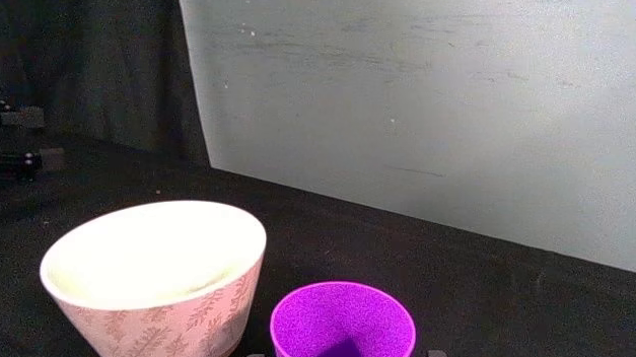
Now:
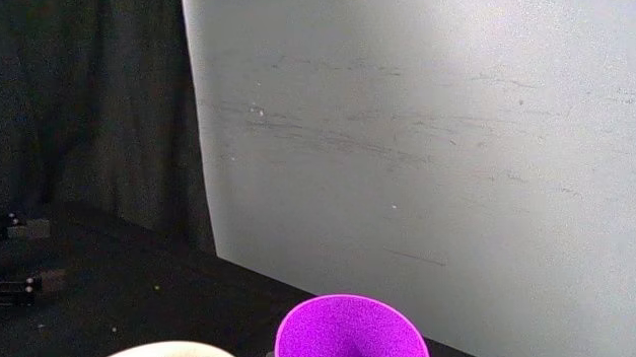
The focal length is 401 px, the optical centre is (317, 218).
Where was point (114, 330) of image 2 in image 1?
hidden
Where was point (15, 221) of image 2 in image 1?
[7, 107]
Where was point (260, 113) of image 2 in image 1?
[251, 33]
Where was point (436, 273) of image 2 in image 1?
[436, 185]
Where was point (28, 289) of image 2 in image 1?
[28, 162]
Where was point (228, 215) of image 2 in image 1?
[225, 147]
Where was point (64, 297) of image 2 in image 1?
[64, 203]
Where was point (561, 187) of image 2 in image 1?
[563, 81]
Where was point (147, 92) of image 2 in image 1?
[132, 16]
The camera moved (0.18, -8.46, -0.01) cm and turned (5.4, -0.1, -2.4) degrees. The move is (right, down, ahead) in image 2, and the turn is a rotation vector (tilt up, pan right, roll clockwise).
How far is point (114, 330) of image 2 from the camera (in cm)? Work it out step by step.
Same point in image 1: hidden, so can't triangulate
Estimated depth ≈ 44.3 cm
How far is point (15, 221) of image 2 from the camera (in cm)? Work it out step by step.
Same point in image 1: (7, 107)
Lens distortion: small
Without the rotation = (7, 107) rotated by (-5.4, 0.1, 2.4) degrees = (19, 134)
Disparity in y = 134 - 221 = -87 px
Pixels from centre = 134 - 218 = -84 px
Depth = (focal length × move down - pixels from centre × move ahead) / disparity = (401 × (-8.46) - (-84) × (-0.01)) / (-87) = (-3392.46 - 0.84) / (-87) = -3393.3 / (-87) = 39.0 cm
